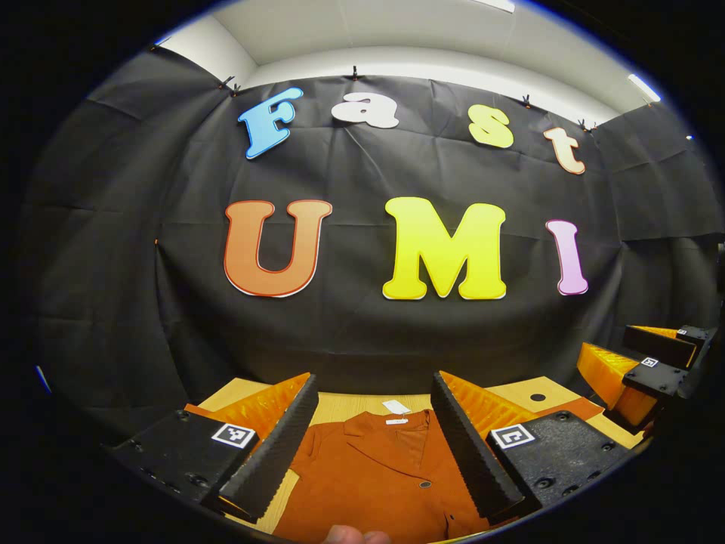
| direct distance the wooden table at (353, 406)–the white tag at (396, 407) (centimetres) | 12.0 |
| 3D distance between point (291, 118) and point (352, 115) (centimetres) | 21.2 |
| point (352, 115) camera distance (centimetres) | 66.2 |
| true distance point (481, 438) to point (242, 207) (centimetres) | 76.3 |
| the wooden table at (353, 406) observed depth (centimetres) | 57.5 |
